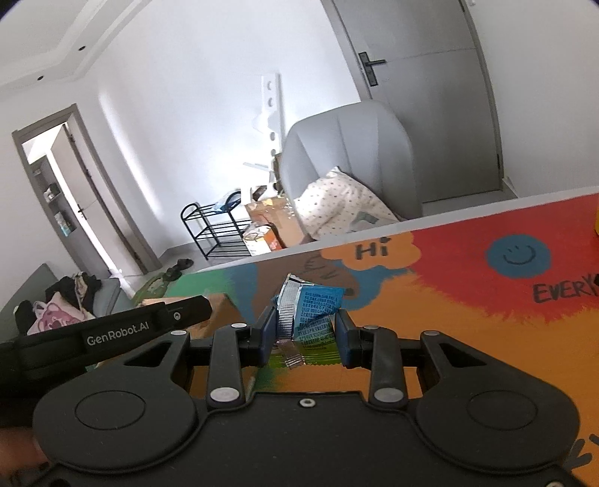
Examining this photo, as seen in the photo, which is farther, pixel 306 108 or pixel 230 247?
pixel 230 247

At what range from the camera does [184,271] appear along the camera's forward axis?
2385mm

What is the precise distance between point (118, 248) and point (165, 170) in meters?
1.209

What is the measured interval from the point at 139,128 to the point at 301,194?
2025mm

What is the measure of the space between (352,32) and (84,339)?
73.39 inches

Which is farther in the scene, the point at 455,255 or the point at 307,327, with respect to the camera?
the point at 455,255

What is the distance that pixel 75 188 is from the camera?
2.335m

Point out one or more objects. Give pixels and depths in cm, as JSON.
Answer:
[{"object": "blue snack packet", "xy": [314, 311], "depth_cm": 13.3}, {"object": "colourful tabletop", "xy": [468, 299], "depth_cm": 27.3}]

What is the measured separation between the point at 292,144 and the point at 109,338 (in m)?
0.963

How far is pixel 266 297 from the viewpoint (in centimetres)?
42.2

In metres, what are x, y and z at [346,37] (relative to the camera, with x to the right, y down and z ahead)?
(0.239, -1.280, 1.344)

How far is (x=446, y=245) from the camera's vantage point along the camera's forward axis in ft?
1.187

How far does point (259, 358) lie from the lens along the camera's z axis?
9.5cm

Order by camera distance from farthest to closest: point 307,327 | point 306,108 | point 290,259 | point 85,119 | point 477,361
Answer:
point 85,119 → point 306,108 → point 290,259 → point 307,327 → point 477,361

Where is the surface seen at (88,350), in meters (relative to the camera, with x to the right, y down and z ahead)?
(-0.089, 0.042, 0.082)

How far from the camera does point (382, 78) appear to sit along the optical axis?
4.780 ft

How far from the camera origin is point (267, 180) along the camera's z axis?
1.822 meters

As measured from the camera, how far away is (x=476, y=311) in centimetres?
25.5
